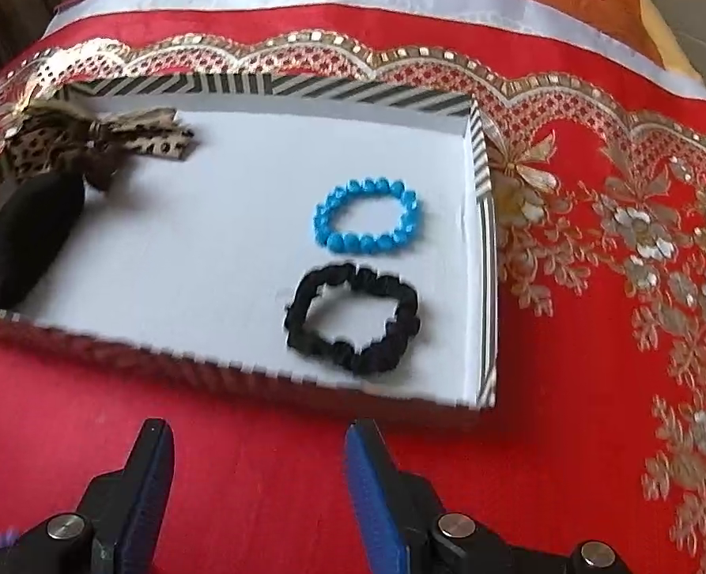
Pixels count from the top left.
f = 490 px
* **distance camera to the point at (486, 264):** 23.6 cm.
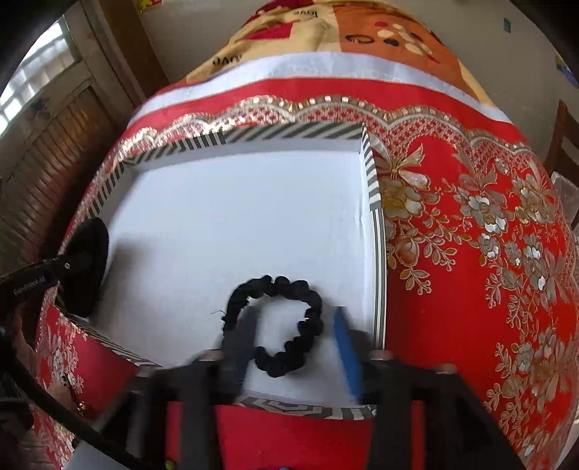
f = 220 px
* **distance camera to the point at (435, 286):** 13.7 cm.
